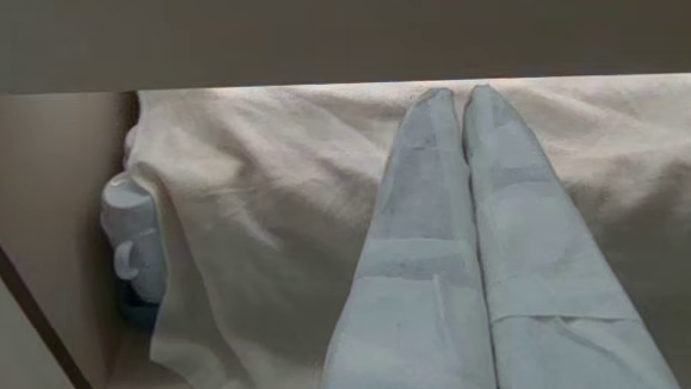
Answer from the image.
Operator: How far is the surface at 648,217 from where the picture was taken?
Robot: approximately 26.9 in
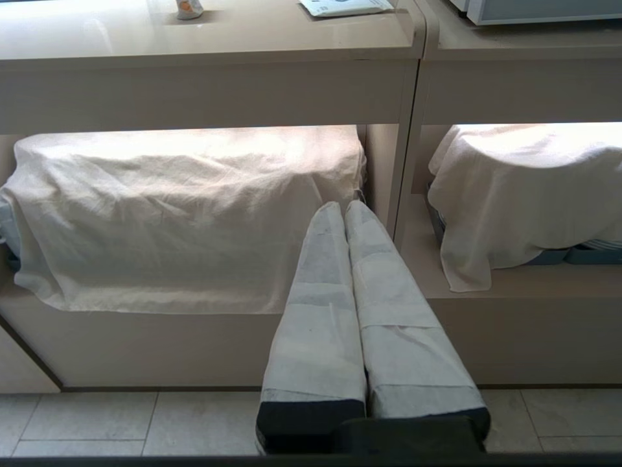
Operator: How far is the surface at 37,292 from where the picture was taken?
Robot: approximately 34.5 in
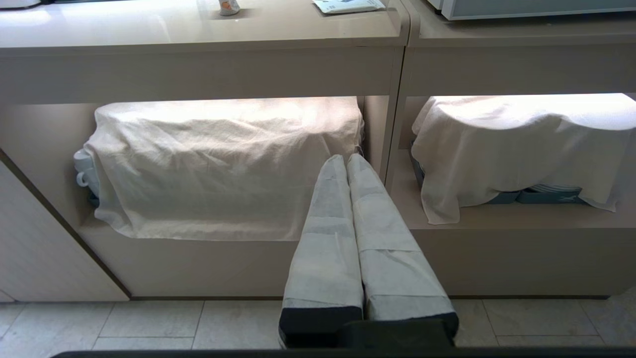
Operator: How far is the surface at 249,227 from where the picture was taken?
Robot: approximately 34.3 in
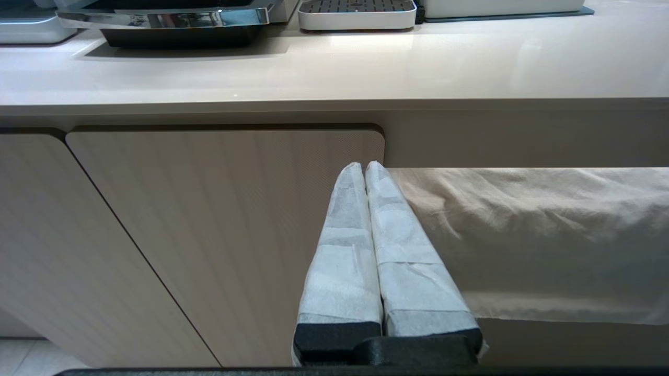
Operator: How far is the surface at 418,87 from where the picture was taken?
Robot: approximately 15.7 in
